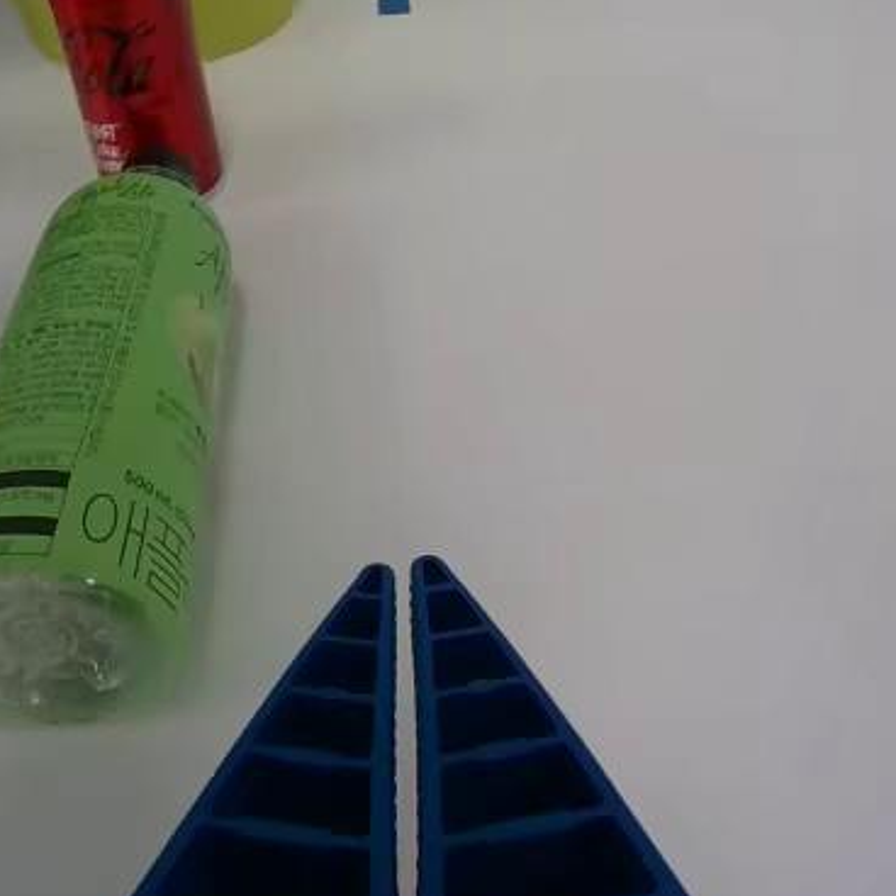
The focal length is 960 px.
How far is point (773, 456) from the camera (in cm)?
28.8
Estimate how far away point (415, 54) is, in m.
0.517
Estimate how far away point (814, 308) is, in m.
0.340
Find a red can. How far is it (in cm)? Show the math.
Position in the image: (127, 30)
Endpoints: (74, 78), (195, 53)
Size in the image = √((195 - 74)² + (78 - 53)²) = 124 px
True size ≈ 4.7 cm
Distance from the camera = focal length · true size / size in the image = 960 · 4.7 / 124 = 36.4 cm
